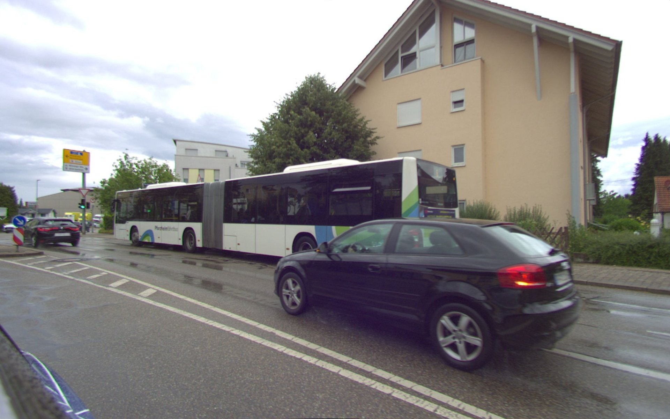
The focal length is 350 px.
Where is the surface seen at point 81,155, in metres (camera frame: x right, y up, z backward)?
(-21.30, 4.42, -29.88)

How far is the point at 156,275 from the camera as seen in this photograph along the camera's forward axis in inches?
613

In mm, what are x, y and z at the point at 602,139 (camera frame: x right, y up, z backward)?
(23298, 5689, -29699)

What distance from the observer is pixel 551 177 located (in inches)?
621

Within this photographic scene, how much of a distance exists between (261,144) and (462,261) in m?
15.0

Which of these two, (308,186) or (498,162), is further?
(498,162)

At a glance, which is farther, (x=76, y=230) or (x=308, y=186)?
(x=76, y=230)

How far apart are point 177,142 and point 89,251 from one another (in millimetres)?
37736

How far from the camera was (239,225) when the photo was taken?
11722 millimetres

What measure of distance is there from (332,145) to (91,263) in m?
10.9

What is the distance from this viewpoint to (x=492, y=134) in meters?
17.3

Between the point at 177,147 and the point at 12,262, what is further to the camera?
the point at 177,147

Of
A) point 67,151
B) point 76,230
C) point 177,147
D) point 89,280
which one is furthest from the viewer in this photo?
point 177,147

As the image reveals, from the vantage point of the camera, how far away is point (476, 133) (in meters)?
17.2

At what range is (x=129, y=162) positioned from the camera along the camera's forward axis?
103ft

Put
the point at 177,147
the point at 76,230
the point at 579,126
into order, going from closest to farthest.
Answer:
1. the point at 579,126
2. the point at 76,230
3. the point at 177,147

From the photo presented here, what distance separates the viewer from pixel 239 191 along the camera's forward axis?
11773 millimetres

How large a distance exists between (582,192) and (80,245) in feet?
77.2

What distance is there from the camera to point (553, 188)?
15.7 meters

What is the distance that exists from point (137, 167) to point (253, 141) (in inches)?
662

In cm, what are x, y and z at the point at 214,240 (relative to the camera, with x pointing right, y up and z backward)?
(-426, -116, -1288)

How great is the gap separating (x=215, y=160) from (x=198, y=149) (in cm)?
368

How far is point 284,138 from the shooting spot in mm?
17295
